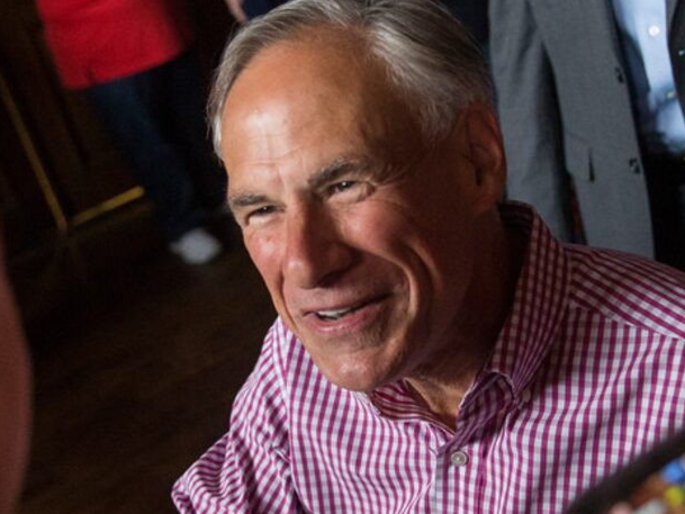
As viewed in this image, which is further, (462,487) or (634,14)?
(634,14)

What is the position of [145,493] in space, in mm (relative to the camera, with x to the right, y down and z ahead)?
(-519, 631, 3123)

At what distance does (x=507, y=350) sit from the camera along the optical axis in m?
1.11

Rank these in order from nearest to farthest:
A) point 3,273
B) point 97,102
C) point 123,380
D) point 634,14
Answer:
point 3,273
point 634,14
point 123,380
point 97,102

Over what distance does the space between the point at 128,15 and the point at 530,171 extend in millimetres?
2766

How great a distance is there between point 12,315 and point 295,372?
708mm

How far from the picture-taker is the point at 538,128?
187cm

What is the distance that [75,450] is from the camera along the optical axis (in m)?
3.48

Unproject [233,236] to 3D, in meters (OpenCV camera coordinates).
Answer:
(-0.43, -0.08, 4.72)

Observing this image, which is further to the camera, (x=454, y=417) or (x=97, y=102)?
(x=97, y=102)

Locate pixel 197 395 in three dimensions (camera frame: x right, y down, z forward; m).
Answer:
(-0.43, 0.42, 3.55)

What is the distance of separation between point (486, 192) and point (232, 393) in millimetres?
2352

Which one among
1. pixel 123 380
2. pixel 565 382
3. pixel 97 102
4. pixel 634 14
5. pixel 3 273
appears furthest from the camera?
pixel 97 102

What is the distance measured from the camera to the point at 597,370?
111cm

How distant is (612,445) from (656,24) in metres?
0.80

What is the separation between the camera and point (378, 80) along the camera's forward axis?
1193mm

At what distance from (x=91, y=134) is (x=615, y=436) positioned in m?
4.42

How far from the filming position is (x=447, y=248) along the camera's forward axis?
120 centimetres

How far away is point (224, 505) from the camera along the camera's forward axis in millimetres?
1364

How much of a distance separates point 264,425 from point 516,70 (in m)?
0.81

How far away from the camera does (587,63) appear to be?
1.71 meters

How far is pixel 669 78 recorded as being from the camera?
1691 millimetres

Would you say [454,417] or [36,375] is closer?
[454,417]
